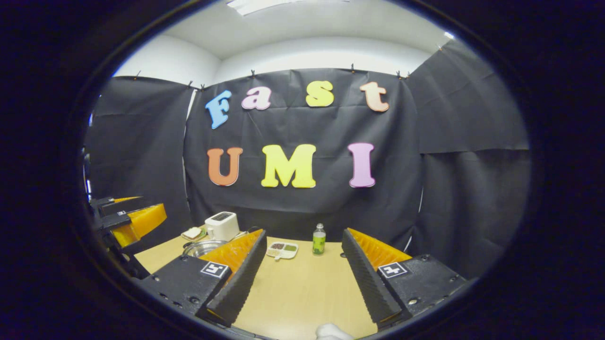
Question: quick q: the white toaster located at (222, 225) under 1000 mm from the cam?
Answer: yep

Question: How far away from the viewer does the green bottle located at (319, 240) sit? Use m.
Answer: approx. 0.65 m

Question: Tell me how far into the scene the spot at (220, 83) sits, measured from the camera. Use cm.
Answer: approx. 101 cm

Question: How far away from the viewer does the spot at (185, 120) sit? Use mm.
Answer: approx. 871 mm

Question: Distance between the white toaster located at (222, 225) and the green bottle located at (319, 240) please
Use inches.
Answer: approx. 21 in

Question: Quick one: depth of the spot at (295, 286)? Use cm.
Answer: approx. 43 cm

